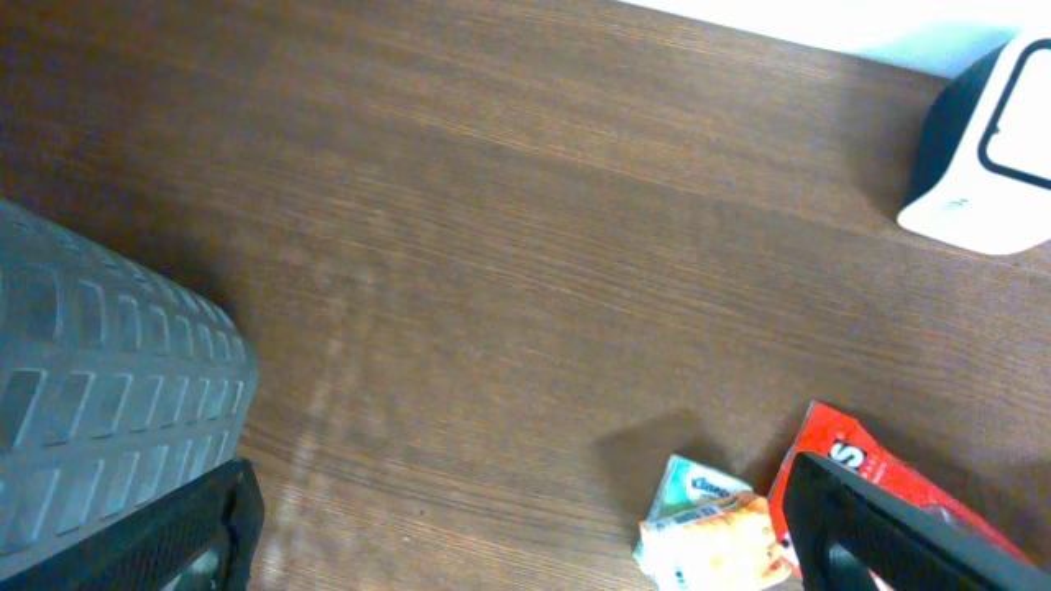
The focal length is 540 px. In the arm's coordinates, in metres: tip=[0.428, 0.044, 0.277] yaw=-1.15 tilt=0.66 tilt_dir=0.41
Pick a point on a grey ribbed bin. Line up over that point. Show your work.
Grey ribbed bin: pixel (128, 363)
Where the gripper would land: (522, 427)
Error right in the image ≈ -0.169 m
Error up in the image ≈ 0.029 m
Image right, in the arm's axes = (cos(yaw), sin(yaw)) = (cos(-1.15), sin(-1.15)) = (0.408, -0.913)
Image up, in the arm's axes = (-sin(yaw), cos(yaw)) = (0.913, 0.408)
Move = error right · image right + error up · image up = -0.169 · (0.408, -0.913) + 0.029 · (0.913, 0.408) = (-0.042, 0.166) m
New position = tip + move = (0.428, 0.044) + (-0.042, 0.166) = (0.386, 0.210) m
Distance to move = √((-0.042)² + 0.166²) = 0.171 m
Lined up before moving (within 0.02 m)? 0.171 ≥ 0.02, so no
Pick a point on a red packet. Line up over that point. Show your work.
Red packet: pixel (833, 435)
Where the gripper would land: (522, 427)
Error right in the image ≈ 0.216 m
Error up in the image ≈ -0.005 m
Image right, in the arm's axes = (cos(yaw), sin(yaw)) = (cos(-1.15), sin(-1.15)) = (0.408, -0.913)
Image up, in the arm's axes = (-sin(yaw), cos(yaw)) = (0.913, 0.408)
Move = error right · image right + error up · image up = 0.216 · (0.408, -0.913) + (-0.005) · (0.913, 0.408) = (0.084, -0.199) m
New position = tip + move = (0.428, 0.044) + (0.084, -0.199) = (0.512, -0.155) m
Distance to move = √(0.084² + (-0.199)²) = 0.216 m
Lined up before moving (within 0.02 m)? 0.216 ≥ 0.02, so no
